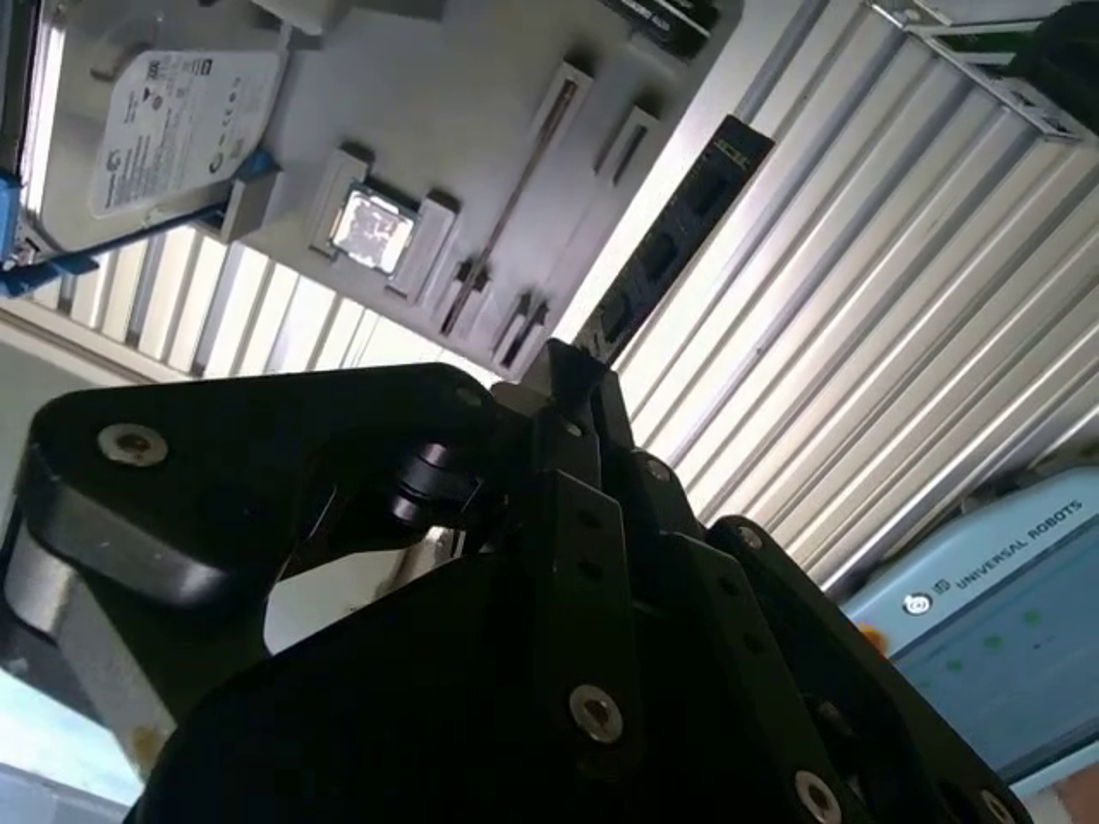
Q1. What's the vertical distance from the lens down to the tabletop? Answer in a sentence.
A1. The camera is at 34.1cm.

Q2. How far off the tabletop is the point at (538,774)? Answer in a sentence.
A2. It's 30.5cm up.

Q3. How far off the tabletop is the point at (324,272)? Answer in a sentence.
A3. It's 0.0cm up.

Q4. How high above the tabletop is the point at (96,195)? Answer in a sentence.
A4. It's 11.9cm up.

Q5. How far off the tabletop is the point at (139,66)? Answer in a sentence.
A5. It's 11.3cm up.

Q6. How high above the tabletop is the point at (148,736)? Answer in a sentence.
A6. It's 30.3cm up.

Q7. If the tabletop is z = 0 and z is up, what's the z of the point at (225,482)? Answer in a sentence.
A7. Its height is 28.1cm.

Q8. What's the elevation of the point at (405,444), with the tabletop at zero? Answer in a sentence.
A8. Its height is 25.6cm.

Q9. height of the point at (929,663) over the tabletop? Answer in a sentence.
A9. It's 3.4cm up.

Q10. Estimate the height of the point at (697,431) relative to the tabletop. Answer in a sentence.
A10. Its height is 0.0cm.

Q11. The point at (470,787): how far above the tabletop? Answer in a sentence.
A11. Its height is 30.6cm.

